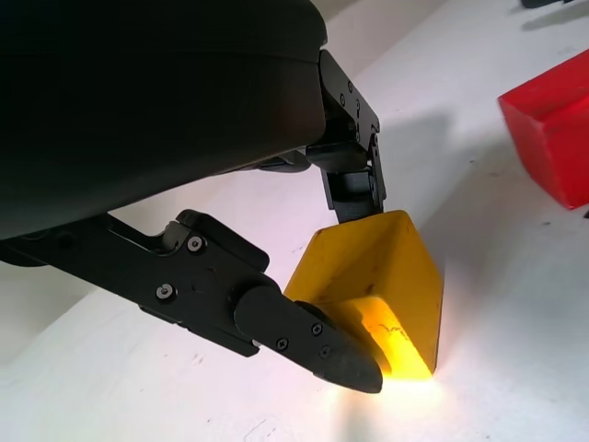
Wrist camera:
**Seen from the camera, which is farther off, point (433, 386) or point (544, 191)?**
point (544, 191)

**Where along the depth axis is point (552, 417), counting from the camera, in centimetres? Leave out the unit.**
11.7

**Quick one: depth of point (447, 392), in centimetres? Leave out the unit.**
14.1

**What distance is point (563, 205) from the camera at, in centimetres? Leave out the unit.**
17.4

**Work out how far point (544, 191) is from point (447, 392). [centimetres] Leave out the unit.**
11.8

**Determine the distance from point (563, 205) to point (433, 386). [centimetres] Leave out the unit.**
10.8

